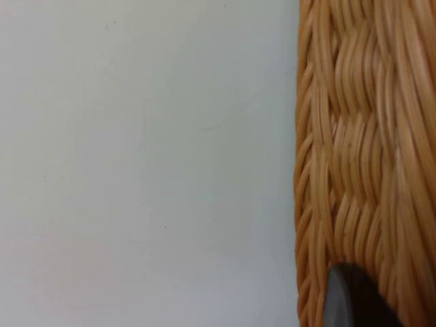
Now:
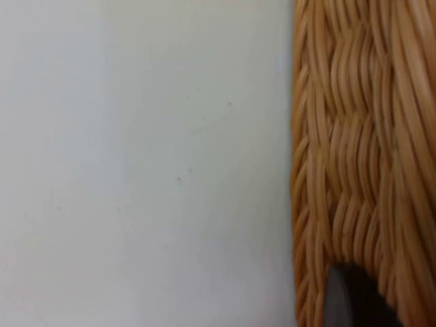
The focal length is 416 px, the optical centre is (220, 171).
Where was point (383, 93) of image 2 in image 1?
moved
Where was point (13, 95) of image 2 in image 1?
out of view
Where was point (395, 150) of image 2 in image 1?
moved
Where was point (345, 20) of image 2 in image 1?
moved
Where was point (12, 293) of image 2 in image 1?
out of view
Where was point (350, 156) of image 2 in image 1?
moved
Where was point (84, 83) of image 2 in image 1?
out of view
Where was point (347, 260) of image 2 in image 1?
moved
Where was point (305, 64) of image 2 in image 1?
moved
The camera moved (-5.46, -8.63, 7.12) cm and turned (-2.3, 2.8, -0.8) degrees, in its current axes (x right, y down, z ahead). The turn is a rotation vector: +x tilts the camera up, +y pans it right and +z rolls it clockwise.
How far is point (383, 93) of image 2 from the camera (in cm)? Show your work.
In image 1: it moved, so can't triangulate
Depth ≈ 9.6 cm
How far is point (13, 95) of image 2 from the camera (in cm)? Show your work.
In image 1: out of view, so can't triangulate
Depth ≈ 12.2 cm
